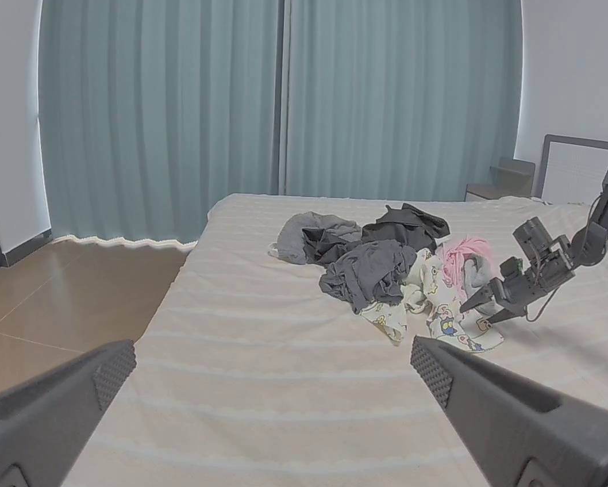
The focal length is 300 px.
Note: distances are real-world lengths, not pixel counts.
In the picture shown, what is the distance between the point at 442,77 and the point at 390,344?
70.63 inches

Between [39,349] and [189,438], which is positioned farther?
[39,349]

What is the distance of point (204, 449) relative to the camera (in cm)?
31.5

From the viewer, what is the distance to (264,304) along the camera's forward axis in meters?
0.628

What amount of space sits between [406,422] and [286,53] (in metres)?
1.708

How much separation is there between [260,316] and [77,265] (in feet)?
4.990

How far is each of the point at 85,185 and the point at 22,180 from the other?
416 mm

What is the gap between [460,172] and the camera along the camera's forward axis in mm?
1925

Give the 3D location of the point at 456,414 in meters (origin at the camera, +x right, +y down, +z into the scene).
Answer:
(0.046, 0.052, 0.080)

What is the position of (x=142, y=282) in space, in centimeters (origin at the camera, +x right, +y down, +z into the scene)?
(-83.6, 22.2, 142.6)

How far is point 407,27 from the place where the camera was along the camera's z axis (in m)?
1.485

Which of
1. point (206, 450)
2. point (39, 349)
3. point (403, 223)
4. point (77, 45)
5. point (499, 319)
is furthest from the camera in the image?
point (77, 45)

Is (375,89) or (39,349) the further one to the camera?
(375,89)

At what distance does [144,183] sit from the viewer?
5.508 ft

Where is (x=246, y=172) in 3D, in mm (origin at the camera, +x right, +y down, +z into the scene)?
(-336, -415, 1698)

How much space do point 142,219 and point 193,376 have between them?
1.657 metres

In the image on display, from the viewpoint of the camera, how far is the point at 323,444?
13.48 inches

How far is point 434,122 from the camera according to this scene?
1.734 meters

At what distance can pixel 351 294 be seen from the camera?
0.640 meters

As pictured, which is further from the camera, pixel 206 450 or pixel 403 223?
pixel 403 223

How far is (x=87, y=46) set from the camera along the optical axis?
1.263 metres

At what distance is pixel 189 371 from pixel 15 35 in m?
2.094

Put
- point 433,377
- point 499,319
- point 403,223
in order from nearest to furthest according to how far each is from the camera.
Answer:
point 433,377
point 499,319
point 403,223
